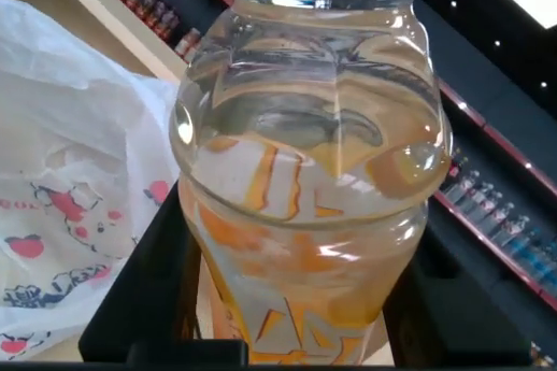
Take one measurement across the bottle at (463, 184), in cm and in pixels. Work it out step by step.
Actual size ~ 19.3 cm
Edge pixels: (449, 199), (477, 171)
Size in pixels = sqrt((477 - 449)**2 + (199 - 171)**2) = 40 px
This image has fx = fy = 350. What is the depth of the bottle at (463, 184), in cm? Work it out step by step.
Distance = focal length * actual size / size in pixels = 350 * 19.3 / 40 = 168.9 cm
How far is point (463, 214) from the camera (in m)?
1.815
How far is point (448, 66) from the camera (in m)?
1.813
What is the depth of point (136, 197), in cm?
39.8
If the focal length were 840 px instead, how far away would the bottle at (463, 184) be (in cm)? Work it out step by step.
Distance = focal length * actual size / size in pixels = 840 * 19.3 / 40 = 405.3 cm
